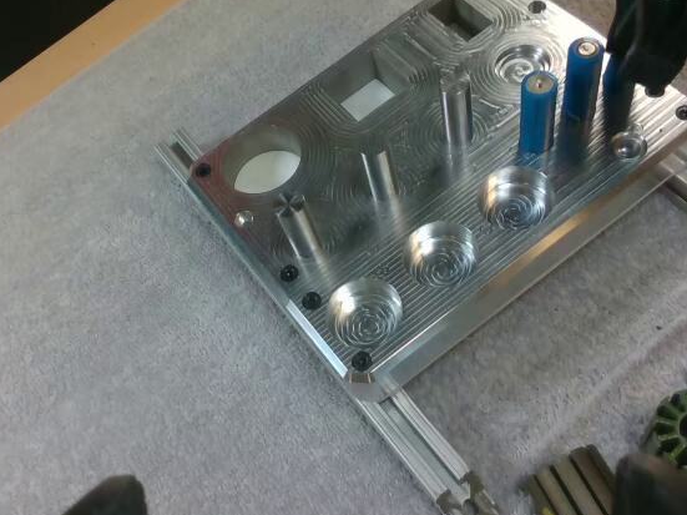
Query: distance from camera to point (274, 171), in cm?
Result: 47.1 cm
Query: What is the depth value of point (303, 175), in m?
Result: 0.447 m
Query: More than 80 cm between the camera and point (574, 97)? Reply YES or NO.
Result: NO
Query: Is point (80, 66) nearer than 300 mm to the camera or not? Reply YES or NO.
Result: NO
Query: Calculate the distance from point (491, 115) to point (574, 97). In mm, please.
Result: 47 mm
